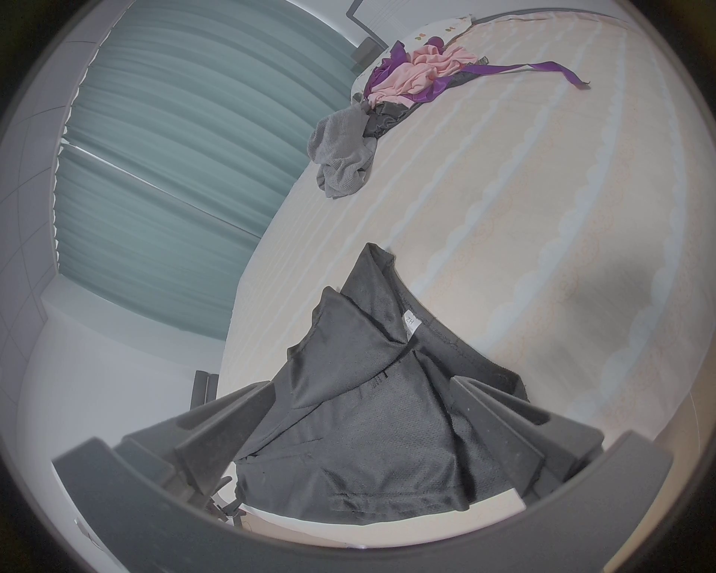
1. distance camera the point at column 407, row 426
About 11.9 cm.
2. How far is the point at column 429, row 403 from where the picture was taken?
About 11.6 cm.
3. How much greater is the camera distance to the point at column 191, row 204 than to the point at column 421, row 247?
About 103.0 cm.
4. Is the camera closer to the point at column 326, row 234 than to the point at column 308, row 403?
No.
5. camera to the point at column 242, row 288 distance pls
About 117.5 cm.
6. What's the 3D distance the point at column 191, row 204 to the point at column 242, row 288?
About 93.0 cm.
